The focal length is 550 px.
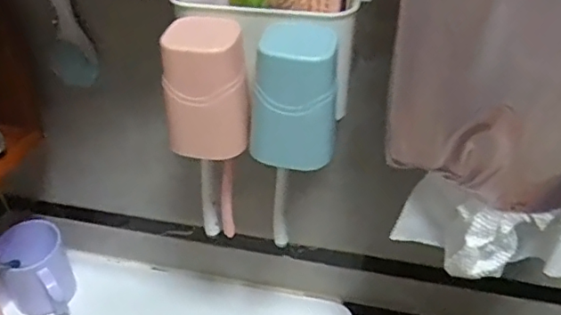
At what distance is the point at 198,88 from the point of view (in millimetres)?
410

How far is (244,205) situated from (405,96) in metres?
0.310

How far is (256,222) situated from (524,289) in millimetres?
332

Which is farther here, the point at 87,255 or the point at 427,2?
the point at 87,255

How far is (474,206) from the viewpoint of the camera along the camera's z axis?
0.420 m

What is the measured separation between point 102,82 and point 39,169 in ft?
0.667

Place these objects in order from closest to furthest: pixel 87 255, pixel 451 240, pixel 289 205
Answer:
pixel 451 240, pixel 289 205, pixel 87 255

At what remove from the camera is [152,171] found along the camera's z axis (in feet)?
2.215

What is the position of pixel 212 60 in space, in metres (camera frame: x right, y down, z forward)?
(-0.049, -0.070, 0.396)

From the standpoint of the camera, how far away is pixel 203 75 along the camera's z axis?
403 mm

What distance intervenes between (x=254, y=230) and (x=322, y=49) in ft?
1.088

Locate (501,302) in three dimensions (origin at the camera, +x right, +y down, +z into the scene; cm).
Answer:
(27.7, 18.2, 68.3)

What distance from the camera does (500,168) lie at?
0.393m

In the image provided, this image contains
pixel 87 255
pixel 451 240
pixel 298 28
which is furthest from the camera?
pixel 87 255

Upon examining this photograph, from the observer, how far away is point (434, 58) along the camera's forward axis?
1.246ft

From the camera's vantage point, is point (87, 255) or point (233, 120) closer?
point (233, 120)

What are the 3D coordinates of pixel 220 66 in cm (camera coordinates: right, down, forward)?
(-4.4, -6.7, 39.9)

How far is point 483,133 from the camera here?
383mm

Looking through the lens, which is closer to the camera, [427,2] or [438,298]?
[427,2]

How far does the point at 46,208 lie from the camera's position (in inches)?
30.17

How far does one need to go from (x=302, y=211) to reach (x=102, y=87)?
0.269 metres

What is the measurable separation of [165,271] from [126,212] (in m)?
0.108

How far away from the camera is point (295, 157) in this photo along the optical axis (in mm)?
419
